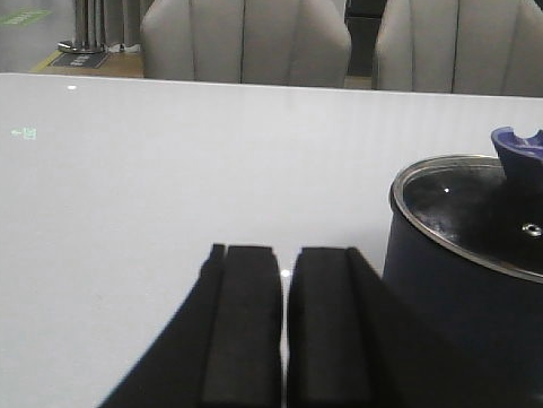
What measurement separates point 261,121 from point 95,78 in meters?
0.301

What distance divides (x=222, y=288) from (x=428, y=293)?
27.0 centimetres

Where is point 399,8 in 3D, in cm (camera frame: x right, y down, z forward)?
(27.2, -41.6, 115.1)

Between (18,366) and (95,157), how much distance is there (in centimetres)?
30.3

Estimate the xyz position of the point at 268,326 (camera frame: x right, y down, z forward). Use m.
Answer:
(0.000, 0.020, 0.092)

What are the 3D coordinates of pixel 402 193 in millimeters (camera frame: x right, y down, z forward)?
(88, -7, 373)

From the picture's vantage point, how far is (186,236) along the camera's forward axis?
48.2 cm

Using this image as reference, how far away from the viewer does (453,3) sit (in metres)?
1.205

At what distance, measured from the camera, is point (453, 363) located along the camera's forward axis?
7.9 cm

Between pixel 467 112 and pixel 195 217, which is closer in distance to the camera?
pixel 195 217

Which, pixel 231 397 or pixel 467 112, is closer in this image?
pixel 231 397

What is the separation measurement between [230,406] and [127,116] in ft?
2.267

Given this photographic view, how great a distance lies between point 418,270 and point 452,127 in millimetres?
496

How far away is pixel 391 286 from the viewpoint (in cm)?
38.8

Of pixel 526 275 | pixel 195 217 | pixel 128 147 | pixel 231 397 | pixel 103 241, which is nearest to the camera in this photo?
pixel 231 397

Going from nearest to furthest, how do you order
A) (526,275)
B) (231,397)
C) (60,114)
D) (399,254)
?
(231,397)
(526,275)
(399,254)
(60,114)

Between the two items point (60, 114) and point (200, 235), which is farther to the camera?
point (60, 114)

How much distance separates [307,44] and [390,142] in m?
0.499

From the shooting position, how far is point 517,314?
31.5cm

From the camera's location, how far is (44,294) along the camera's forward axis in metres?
0.404

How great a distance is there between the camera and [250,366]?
0.271ft

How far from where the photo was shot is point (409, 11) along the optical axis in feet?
3.805

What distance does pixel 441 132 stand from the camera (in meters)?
0.767
